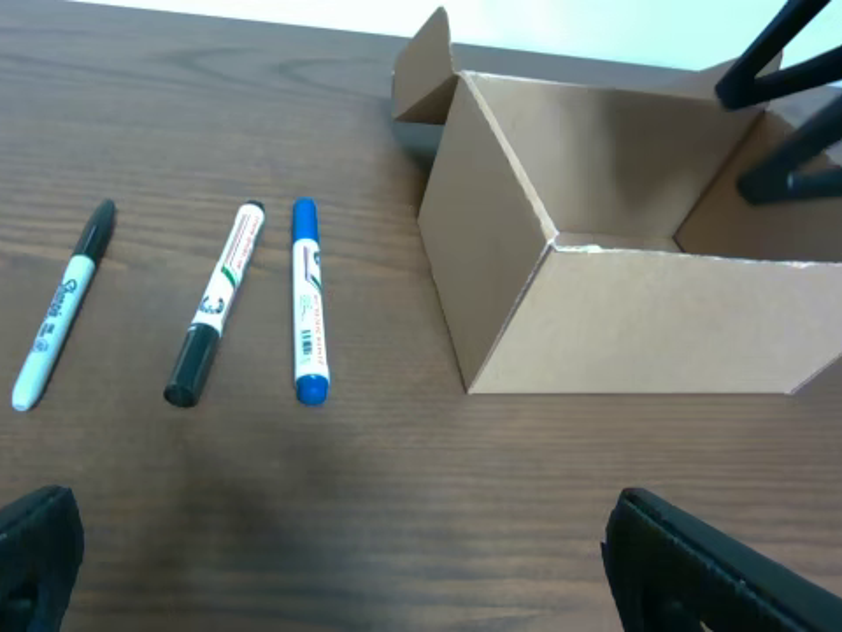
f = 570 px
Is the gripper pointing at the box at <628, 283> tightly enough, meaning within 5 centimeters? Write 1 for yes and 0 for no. 0
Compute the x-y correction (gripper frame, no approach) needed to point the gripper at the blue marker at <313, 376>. left: 11 millimeters, then down: 65 millimeters
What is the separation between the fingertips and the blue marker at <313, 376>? about 161 millimeters
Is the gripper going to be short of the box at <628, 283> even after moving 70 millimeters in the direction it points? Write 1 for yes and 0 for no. 1
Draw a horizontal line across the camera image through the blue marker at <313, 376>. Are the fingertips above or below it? below
